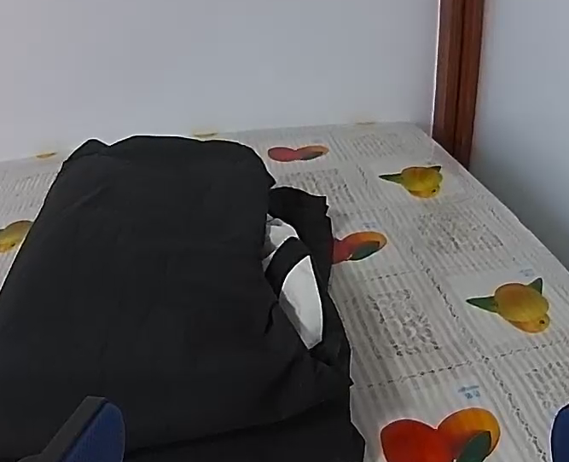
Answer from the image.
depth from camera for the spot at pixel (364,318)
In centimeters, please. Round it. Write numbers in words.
forty-two centimetres

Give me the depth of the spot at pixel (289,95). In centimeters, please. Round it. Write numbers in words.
seventy centimetres

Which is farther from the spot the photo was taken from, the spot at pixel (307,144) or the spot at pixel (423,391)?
the spot at pixel (307,144)

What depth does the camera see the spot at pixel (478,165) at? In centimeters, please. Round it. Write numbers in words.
seventy-two centimetres

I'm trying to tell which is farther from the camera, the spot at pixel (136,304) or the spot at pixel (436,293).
the spot at pixel (436,293)

